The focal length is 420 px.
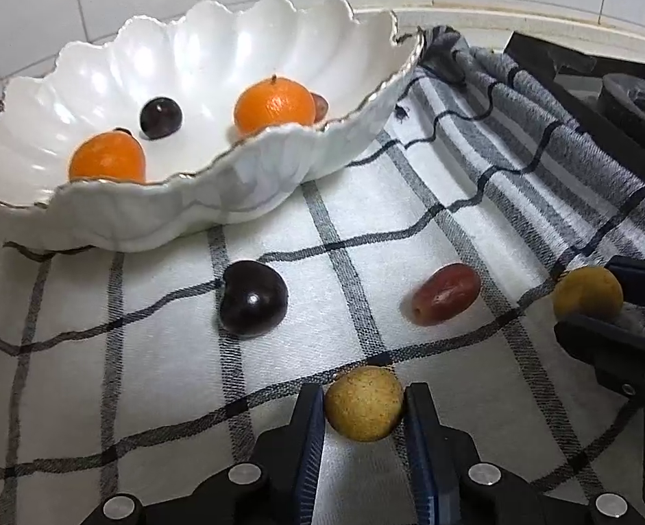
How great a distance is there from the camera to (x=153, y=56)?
303 mm

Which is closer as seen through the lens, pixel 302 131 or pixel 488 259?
pixel 302 131

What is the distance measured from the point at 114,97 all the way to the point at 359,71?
0.189m

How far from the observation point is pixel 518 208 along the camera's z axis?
18.3 cm

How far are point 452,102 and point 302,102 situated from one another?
11.7 cm

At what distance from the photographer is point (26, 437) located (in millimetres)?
129

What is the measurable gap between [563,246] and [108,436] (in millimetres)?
201

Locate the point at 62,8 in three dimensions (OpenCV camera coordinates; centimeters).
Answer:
(-24.6, -23.5, 28.2)

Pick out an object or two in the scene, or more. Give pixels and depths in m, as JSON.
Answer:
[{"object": "yellow fruit", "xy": [365, 405], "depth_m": 0.107}, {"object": "white bowl", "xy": [177, 206], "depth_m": 0.144}, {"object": "red fruit", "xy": [445, 293], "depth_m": 0.156}, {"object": "dark plum", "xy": [253, 298], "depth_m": 0.150}, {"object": "checked cloth", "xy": [60, 370], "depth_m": 0.152}]

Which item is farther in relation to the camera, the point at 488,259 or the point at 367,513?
the point at 488,259

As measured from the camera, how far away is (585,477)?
0.110m

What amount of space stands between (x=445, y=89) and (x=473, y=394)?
234mm

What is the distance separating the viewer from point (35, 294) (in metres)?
0.182

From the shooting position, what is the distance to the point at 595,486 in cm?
10.7

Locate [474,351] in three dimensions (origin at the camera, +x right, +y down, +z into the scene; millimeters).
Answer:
(57, 34, 149)

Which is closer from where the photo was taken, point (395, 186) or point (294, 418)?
point (294, 418)

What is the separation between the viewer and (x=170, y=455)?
0.419 ft

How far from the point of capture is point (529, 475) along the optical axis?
0.114 m
